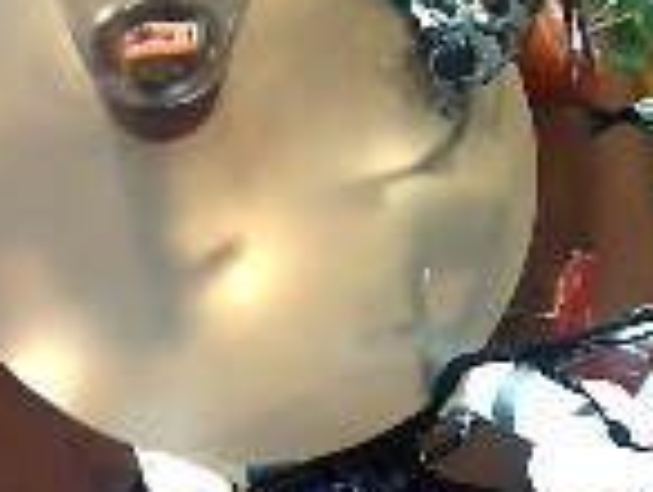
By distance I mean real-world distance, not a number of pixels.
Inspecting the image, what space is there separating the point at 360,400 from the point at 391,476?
0.414ft

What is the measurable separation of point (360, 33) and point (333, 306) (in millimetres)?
343

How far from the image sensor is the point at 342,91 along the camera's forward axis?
0.389 meters

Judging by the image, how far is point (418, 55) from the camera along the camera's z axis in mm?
445

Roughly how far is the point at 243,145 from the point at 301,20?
0.609 ft

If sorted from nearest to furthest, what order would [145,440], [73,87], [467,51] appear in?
[73,87] → [145,440] → [467,51]

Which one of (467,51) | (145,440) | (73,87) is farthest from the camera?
(467,51)

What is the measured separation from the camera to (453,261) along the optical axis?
454 millimetres

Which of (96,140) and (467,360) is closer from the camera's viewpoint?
(96,140)

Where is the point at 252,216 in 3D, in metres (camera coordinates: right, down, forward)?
(-0.074, -0.030, 0.338)

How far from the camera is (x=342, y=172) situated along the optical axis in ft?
1.263

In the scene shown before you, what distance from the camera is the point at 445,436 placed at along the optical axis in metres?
0.540

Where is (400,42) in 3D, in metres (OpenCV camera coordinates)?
(0.116, -0.273, 0.433)

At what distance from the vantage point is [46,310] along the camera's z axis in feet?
0.789

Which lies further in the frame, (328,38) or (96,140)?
(328,38)

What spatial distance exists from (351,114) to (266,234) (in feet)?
0.584

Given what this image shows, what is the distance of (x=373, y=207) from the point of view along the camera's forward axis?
40.1 centimetres

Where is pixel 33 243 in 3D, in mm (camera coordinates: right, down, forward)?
(-272, -4, 234)

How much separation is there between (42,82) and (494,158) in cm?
59.4

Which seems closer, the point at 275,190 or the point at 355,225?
the point at 275,190

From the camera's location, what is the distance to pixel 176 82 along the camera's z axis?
0.186 metres

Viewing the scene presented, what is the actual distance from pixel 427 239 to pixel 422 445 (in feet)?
1.136

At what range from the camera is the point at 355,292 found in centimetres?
38.9
